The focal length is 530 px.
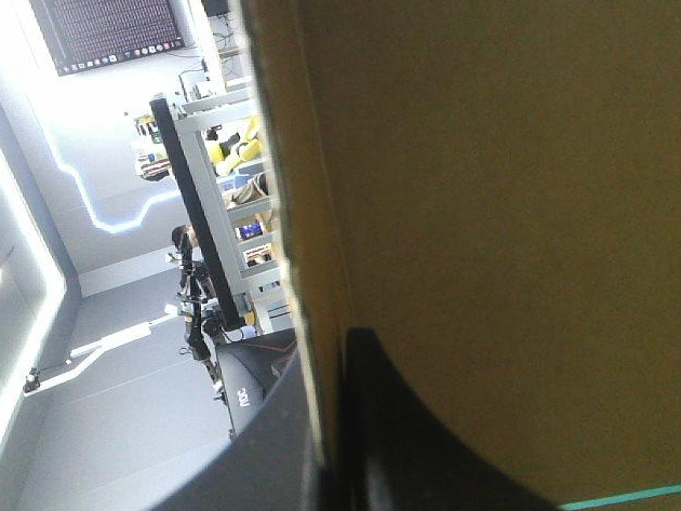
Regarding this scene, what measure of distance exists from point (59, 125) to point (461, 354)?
5500 mm

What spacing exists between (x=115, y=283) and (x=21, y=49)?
229.0cm

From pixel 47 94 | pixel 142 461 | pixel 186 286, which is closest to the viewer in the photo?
pixel 186 286

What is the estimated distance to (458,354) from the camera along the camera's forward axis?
16.6 cm

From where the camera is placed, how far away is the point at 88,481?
3.531 meters

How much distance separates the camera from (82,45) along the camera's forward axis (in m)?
4.785

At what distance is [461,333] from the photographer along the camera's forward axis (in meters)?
0.164

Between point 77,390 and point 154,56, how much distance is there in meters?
3.089

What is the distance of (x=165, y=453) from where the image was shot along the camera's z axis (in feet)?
11.583

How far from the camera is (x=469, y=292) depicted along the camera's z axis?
16.0cm

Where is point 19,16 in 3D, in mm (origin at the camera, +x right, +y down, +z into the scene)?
(-2732, -2042, 4482)

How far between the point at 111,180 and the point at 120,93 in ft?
2.760

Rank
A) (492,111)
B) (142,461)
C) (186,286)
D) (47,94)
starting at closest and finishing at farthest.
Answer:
1. (492,111)
2. (186,286)
3. (142,461)
4. (47,94)

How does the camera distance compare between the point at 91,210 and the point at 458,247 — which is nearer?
the point at 458,247

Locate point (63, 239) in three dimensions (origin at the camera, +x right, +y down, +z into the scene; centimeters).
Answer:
(-268.4, -16.0, 518.9)

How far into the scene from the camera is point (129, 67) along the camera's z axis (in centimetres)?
499.6

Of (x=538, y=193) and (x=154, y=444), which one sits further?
(x=154, y=444)

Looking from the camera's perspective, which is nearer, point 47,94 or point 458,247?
point 458,247

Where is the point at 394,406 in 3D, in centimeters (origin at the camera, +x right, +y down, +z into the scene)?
(0.8, 2.4, 8.5)

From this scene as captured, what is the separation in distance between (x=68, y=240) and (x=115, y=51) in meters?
1.866

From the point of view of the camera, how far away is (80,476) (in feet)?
11.753

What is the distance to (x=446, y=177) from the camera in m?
0.148

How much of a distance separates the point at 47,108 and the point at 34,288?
5.306 feet
